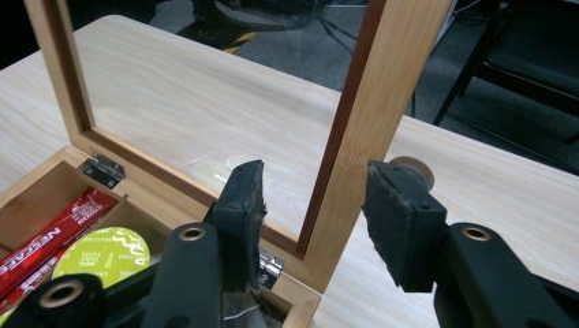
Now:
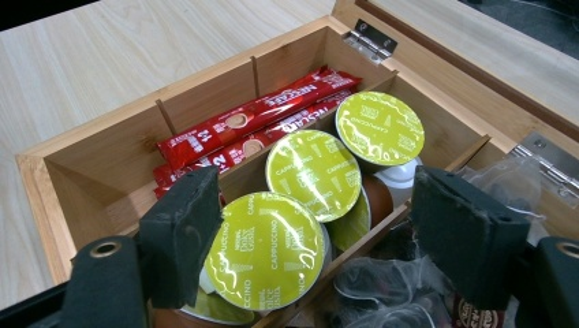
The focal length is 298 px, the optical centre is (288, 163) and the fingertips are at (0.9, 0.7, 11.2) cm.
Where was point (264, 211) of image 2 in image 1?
out of view
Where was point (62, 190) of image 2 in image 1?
out of view
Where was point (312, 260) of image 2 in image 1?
out of view
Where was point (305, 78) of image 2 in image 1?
[65, 211]
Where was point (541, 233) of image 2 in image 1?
[259, 321]
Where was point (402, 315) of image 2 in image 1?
out of view
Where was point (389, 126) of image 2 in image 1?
[110, 266]
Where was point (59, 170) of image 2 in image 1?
out of view
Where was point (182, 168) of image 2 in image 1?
out of view
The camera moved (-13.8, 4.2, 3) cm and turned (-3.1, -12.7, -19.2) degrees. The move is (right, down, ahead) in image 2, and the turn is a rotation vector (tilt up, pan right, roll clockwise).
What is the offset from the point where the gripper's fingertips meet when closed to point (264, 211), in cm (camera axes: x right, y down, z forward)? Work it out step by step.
Same point in image 1: out of view, so can't triangulate
Estimated depth ≈ 13.8 cm
Right of the camera = (x − centre x) × depth ÷ focal length = (264 − 288) × 13.8 ÷ 298 = -1.1 cm
Down from the camera = (y − centre y) × depth ÷ focal length = (211 − 163) × 13.8 ÷ 298 = 2.2 cm
Offset = (right, down, depth) − fingertips = (-1.1, 2.2, 13.8) − (0.9, 0.7, 11.2) = (-2.0, 1.5, 2.6) cm
Would the fingertips close on that exact spot? no
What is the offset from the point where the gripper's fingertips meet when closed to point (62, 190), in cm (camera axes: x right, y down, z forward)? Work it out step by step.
Same point in image 1: out of view, so can't triangulate
Estimated depth ≈ 15.7 cm
Right of the camera ≈ -12.1 cm
Down from the camera ≈ 1.4 cm
Offset = (right, down, depth) − fingertips = (-12.1, 1.4, 15.7) − (0.9, 0.7, 11.2) = (-13.0, 0.7, 4.5) cm
Would the fingertips close on that exact spot? no
